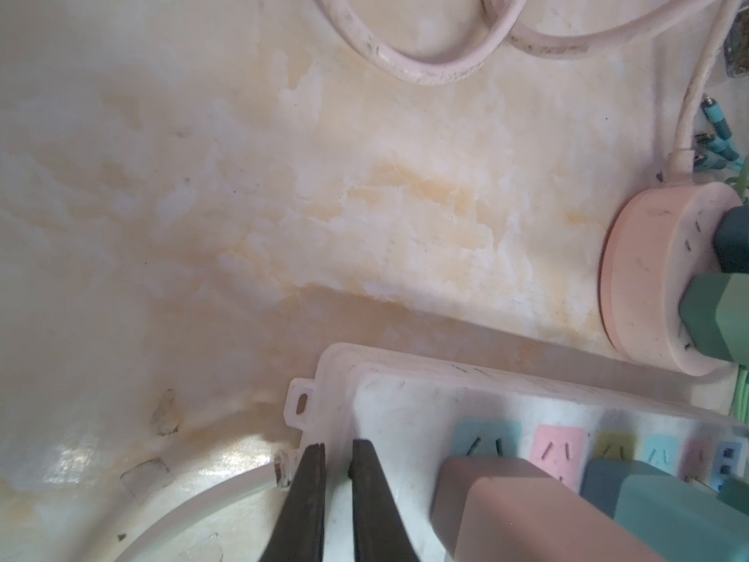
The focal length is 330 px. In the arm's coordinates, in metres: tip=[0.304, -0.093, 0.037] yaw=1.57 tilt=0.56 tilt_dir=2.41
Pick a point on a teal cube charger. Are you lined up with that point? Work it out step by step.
Teal cube charger: at (714, 543)
Going straight down, the gripper lands at: (333, 465)
Offset right in the image ≈ 0.121 m
Offset up in the image ≈ -0.034 m
Image right, in the arm's axes = (cos(yaw), sin(yaw)) = (cos(1.57), sin(1.57)) = (0.001, 1.000)
Image up, in the arm's axes = (-sin(yaw), cos(yaw)) = (-1.000, 0.001)
Move = offset right · image right + offset up · image up = 0.121 · (0.001, 1.000) + (-0.034) · (-1.000, 0.001) = (0.034, 0.121) m
Target = tip + move = (0.304, -0.093) + (0.034, 0.121) = (0.338, 0.028) m
Length of the move = √(0.034² + 0.121²) = 0.126 m
Lined up (within 0.02 m)? 0.126 ≥ 0.02, so no
